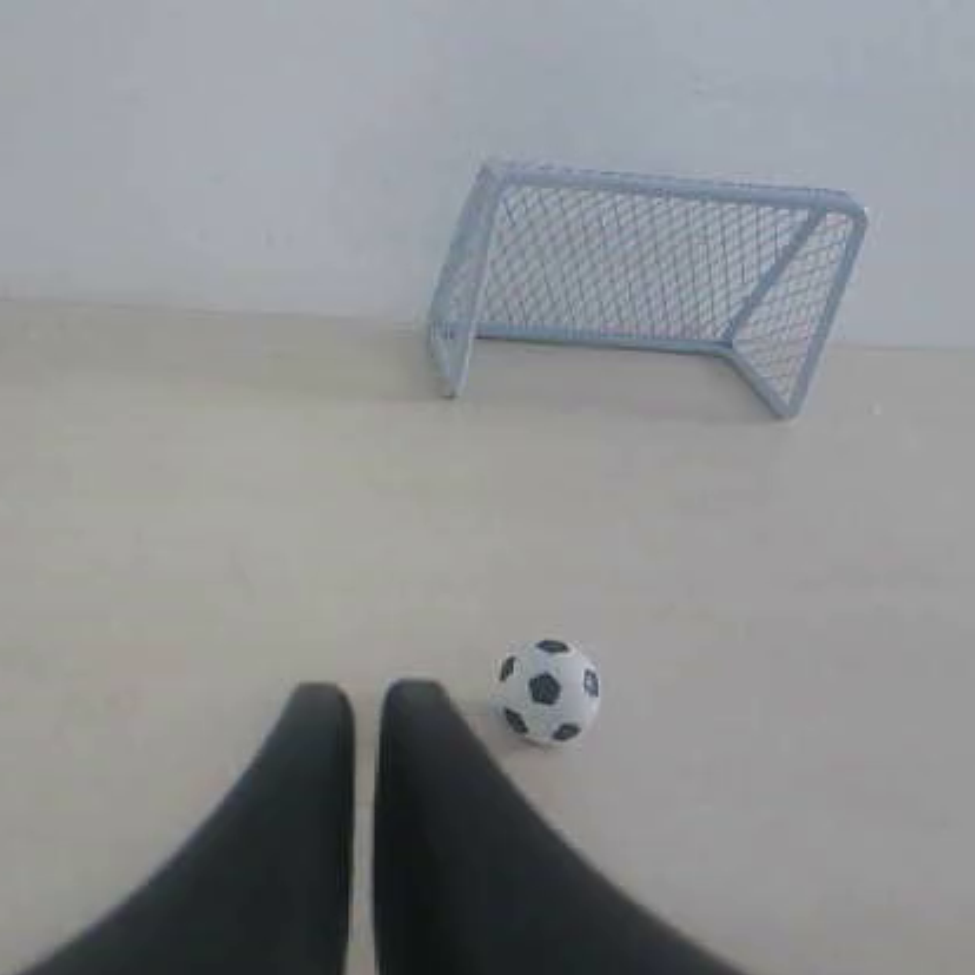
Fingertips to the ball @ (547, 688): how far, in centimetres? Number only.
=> 26.5
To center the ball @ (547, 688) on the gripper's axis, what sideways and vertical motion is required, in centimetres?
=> right: 5.6, down: 11.4
